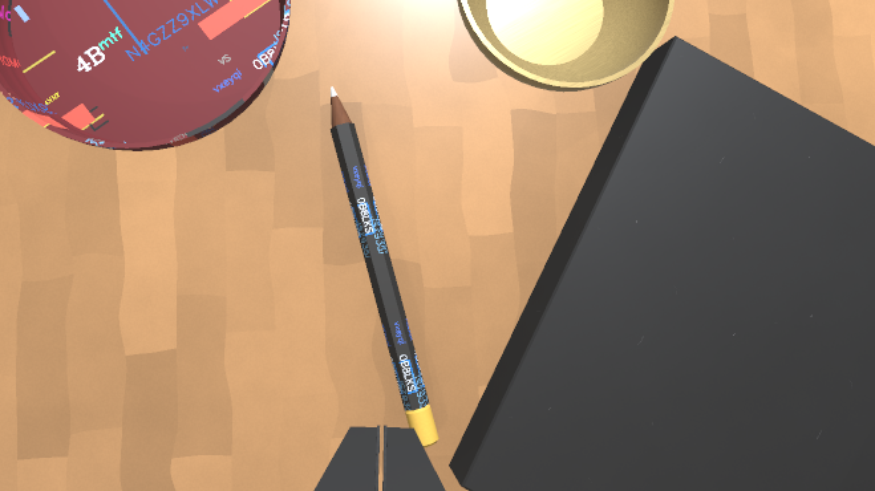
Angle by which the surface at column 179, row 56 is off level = 0°
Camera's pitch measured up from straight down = 9°
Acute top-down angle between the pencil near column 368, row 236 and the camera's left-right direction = 74°
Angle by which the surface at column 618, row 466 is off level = 0°
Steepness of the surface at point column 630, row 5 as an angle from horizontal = 48°
